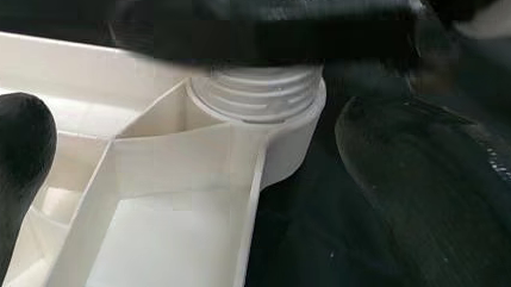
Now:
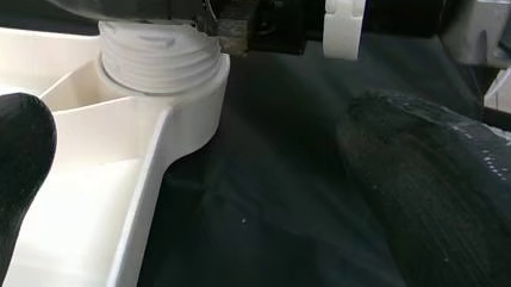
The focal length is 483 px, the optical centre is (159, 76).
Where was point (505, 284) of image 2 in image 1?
on the gripper
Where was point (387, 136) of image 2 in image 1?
on the gripper
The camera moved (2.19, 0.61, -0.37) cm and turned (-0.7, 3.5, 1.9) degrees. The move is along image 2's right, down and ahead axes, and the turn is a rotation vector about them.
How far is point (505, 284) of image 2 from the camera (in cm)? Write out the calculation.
Same point in image 1: it moves with the camera, so can't triangulate
Estimated depth ~ 5.8 cm
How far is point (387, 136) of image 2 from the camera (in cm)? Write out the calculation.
Same point in image 1: it moves with the camera, so can't triangulate
Estimated depth ~ 8.3 cm
